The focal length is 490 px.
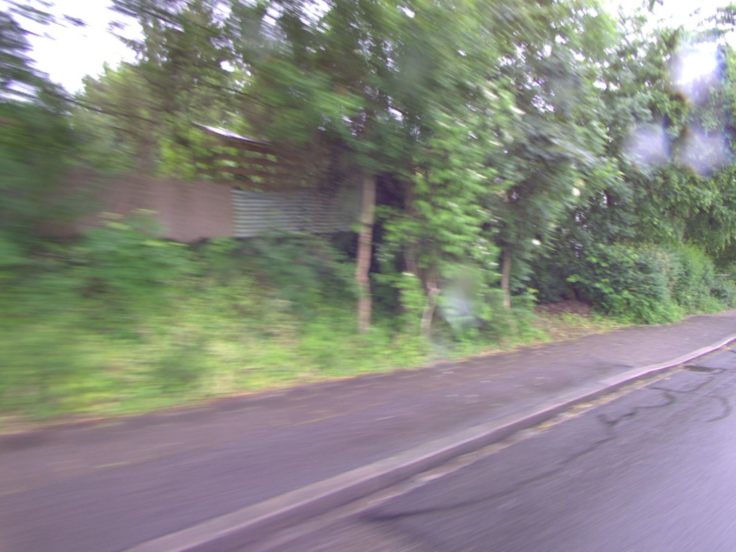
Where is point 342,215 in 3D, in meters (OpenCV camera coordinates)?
(-0.52, -1.20, 10.15)

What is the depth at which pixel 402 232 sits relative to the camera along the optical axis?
730 centimetres

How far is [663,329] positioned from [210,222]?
35.4ft

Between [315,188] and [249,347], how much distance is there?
3553 millimetres

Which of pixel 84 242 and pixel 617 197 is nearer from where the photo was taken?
pixel 84 242

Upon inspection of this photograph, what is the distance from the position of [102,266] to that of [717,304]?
67.7 feet

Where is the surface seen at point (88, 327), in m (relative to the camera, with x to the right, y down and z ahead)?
(-3.31, 0.59, 6.05)

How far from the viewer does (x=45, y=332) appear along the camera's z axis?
4662 mm

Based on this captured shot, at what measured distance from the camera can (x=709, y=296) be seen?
60.1 ft

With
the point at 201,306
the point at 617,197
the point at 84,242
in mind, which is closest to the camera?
the point at 84,242

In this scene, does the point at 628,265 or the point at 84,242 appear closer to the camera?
the point at 84,242

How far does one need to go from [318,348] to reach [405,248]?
2.65 metres

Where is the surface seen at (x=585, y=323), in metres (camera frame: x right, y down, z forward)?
(5.56, 1.17, 12.24)

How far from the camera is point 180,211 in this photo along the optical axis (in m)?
8.53

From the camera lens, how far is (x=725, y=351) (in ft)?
31.3

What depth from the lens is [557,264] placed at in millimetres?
14201

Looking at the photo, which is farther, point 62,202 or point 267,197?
point 267,197

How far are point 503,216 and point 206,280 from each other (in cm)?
534

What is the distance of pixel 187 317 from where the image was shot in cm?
702

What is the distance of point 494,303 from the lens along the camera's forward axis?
891cm

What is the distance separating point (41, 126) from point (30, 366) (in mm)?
3100

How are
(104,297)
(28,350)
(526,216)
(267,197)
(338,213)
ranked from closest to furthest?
(28,350) < (104,297) < (526,216) < (267,197) < (338,213)

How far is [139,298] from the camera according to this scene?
586 cm
